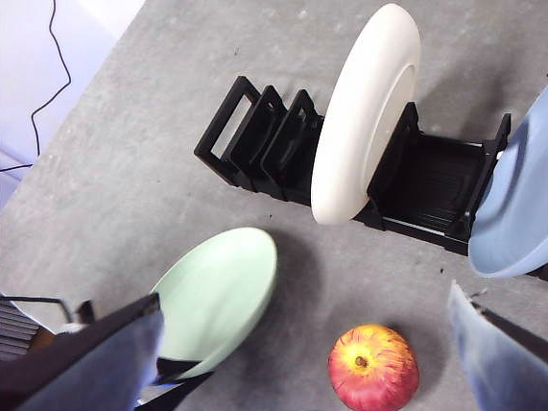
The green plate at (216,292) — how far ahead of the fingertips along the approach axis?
Depth-wise, along the approach, the green plate at (216,292) lies in front of the fingers by 0.317 m.
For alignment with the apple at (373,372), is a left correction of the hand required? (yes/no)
no
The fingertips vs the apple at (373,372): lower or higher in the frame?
In the frame, the fingertips appear higher than the apple at (373,372).
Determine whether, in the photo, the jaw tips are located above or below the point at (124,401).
In the photo, the jaw tips are above the point at (124,401).
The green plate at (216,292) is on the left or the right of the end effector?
From the hand's current position, the green plate at (216,292) is to the left.
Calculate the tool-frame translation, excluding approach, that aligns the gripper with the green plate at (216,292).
To line the gripper up with the green plate at (216,292) in its own frame, it should move 0.106 m left and 0.182 m down.
